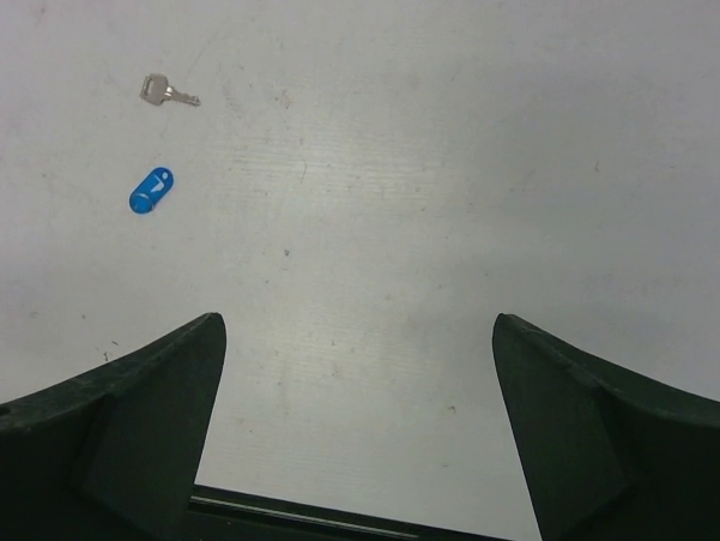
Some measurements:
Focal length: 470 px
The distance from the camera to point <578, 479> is 0.091 metres.
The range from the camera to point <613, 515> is 0.079 metres.
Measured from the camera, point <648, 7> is 0.341 metres away.
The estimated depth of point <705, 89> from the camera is 0.340 metres.
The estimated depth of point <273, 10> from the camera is 0.384 metres.
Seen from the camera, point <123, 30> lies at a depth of 0.406 metres.
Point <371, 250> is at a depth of 0.391 metres.
